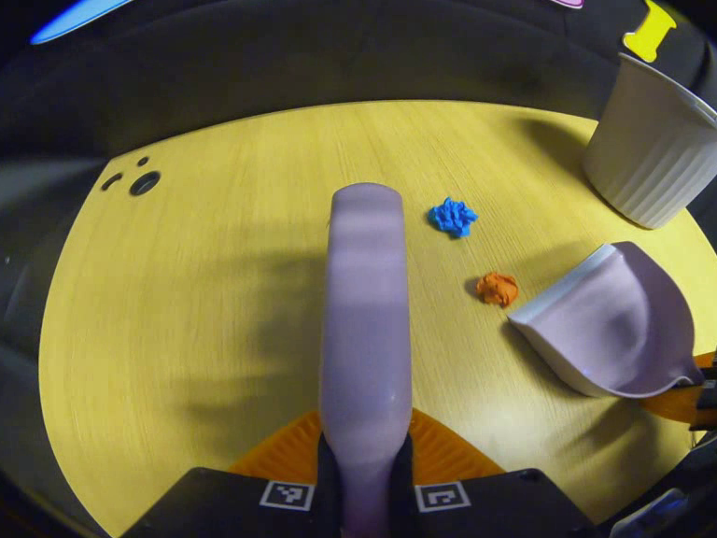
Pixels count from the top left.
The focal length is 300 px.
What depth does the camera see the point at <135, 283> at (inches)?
Approx. 9.9in
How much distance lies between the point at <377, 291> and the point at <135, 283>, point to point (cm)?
Approx. 27.6cm
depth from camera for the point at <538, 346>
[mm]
Approx. 213mm
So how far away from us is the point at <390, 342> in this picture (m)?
Approx. 0.112m
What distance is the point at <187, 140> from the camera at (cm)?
Approx. 37.6cm
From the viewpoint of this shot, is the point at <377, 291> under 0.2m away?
Yes
